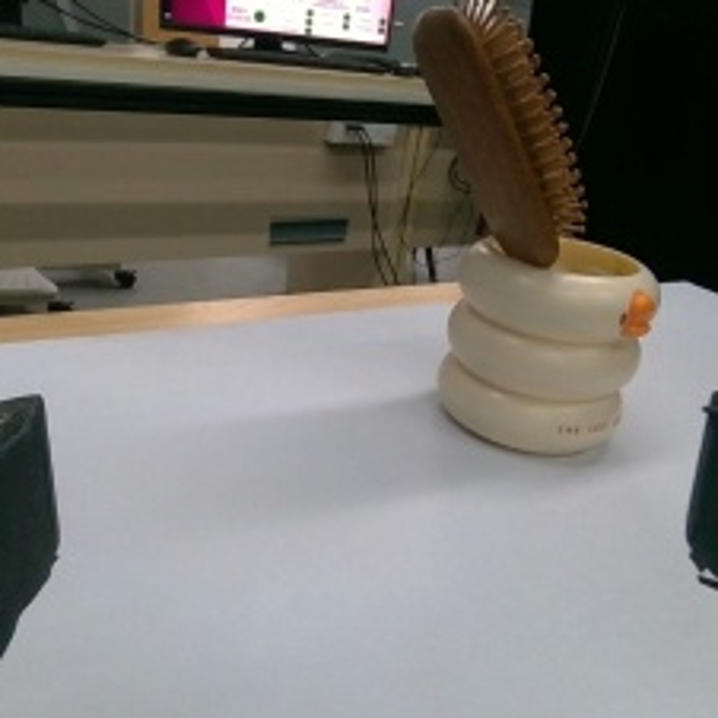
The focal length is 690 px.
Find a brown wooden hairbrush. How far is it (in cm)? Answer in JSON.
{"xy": [494, 100], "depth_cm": 28.9}
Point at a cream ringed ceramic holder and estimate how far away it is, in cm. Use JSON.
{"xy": [551, 325], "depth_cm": 33.3}
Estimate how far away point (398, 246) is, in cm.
183.2
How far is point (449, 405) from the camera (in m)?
0.386
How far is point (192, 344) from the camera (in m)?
0.457
